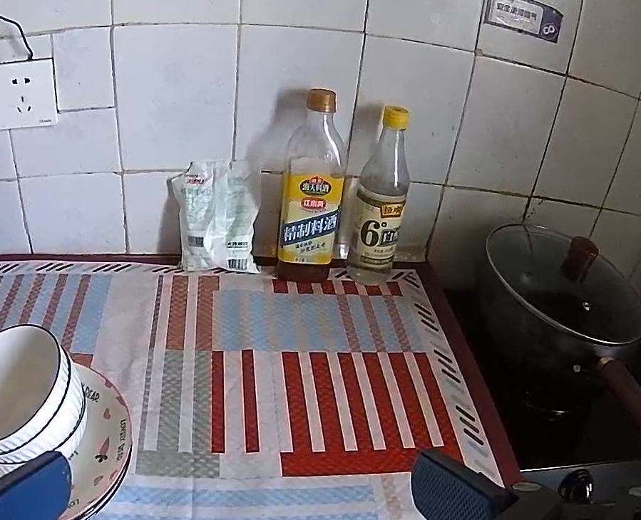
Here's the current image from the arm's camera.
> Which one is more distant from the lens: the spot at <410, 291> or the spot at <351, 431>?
The spot at <410, 291>
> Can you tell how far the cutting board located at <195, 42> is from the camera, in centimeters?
I'd need a view that shows the cutting board, and this one doesn't.
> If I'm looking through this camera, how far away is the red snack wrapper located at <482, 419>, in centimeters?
I don't see a red snack wrapper.
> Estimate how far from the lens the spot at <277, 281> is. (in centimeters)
Around 72.3 cm
